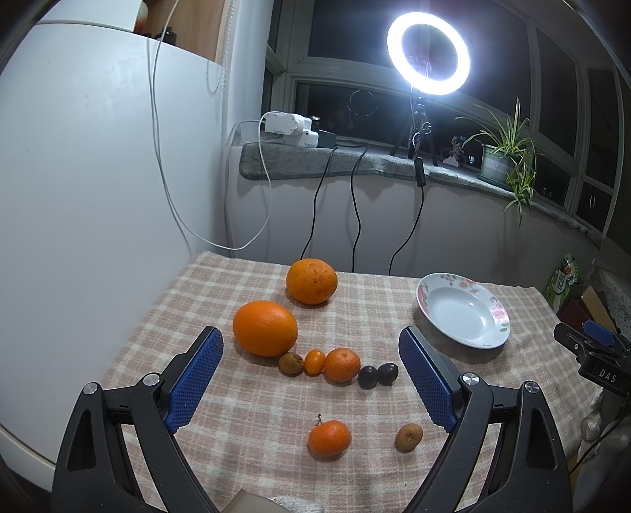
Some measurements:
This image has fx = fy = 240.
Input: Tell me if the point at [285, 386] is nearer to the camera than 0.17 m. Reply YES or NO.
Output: NO
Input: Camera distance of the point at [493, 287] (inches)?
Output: 16.7 in
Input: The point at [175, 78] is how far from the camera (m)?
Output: 0.247 m
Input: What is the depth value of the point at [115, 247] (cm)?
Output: 21.9 cm
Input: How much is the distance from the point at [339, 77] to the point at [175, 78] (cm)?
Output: 101.0 cm
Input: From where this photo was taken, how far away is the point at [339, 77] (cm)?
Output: 94.6 cm
